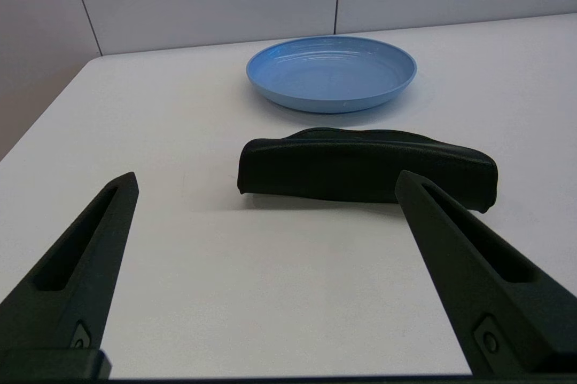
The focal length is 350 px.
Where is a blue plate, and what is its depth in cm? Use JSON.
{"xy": [329, 73], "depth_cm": 45.1}
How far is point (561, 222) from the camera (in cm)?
24.5
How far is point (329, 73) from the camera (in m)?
0.451
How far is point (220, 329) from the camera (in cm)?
20.6
